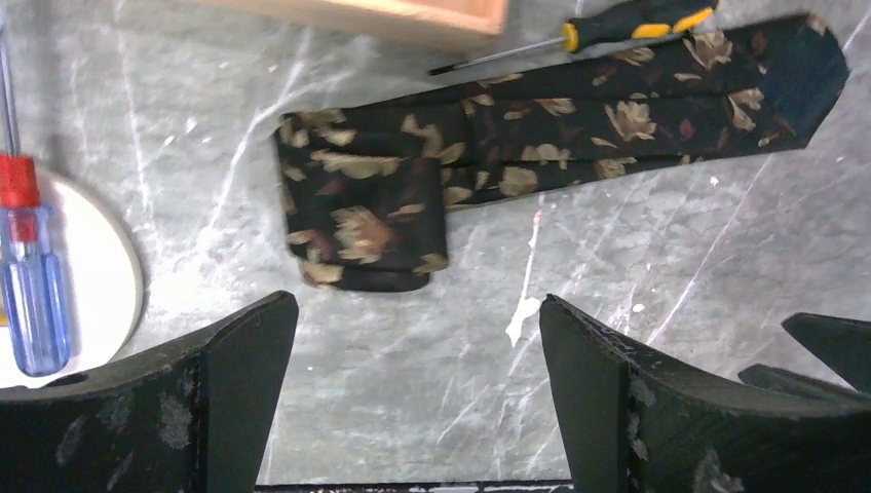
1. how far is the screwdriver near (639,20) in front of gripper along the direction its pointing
Roughly 158 millimetres.
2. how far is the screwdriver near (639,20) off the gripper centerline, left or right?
Right: 111 millimetres.
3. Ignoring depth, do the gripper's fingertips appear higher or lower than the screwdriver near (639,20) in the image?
Lower.
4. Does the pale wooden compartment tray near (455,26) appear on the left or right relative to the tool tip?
Right.
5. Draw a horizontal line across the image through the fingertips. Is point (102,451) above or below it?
Below.
